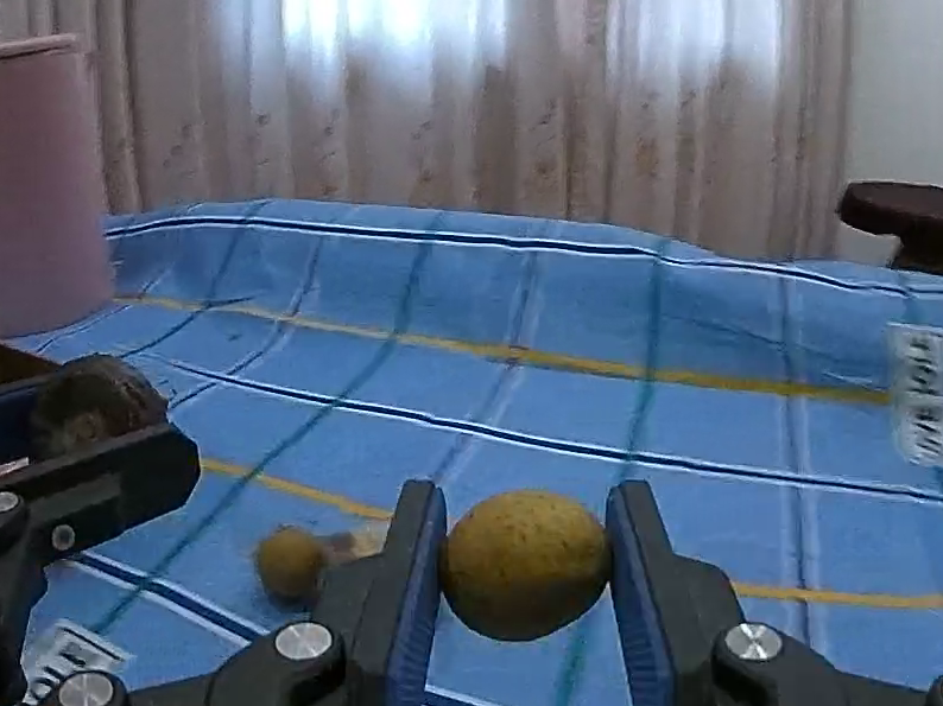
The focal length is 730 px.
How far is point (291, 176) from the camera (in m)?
1.196
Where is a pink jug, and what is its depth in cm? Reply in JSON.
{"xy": [19, 147], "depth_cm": 41.6}
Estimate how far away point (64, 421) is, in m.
0.137
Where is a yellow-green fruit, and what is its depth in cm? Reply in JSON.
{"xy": [526, 560], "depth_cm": 10.5}
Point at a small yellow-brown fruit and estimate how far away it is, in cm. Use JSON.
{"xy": [289, 560], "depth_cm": 22.8}
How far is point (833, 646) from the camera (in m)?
0.206
